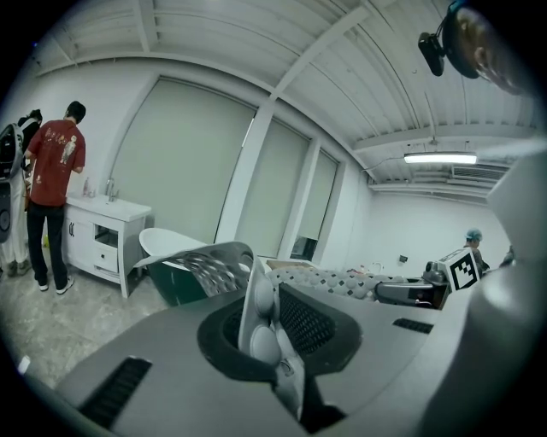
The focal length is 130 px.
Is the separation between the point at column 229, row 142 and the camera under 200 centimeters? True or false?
True.
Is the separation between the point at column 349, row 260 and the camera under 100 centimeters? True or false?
False.
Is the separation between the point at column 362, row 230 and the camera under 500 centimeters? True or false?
True.
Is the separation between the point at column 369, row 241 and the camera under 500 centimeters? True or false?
True.
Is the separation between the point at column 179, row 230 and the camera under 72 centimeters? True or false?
False.
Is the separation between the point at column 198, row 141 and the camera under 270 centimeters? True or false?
True.
